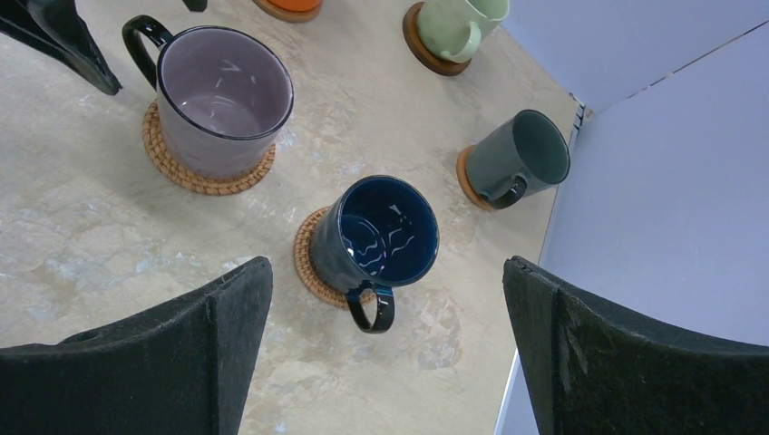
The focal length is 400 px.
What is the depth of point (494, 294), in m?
0.460
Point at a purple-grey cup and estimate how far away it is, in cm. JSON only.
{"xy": [219, 79], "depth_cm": 31.3}
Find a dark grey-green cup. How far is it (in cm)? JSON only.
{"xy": [519, 160], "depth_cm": 40.5}
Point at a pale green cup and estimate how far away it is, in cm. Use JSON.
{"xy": [455, 22], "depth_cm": 46.0}
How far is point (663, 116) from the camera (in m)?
0.559
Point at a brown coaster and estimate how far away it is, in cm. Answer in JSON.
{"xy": [201, 185], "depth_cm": 32.7}
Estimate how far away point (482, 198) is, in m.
0.457
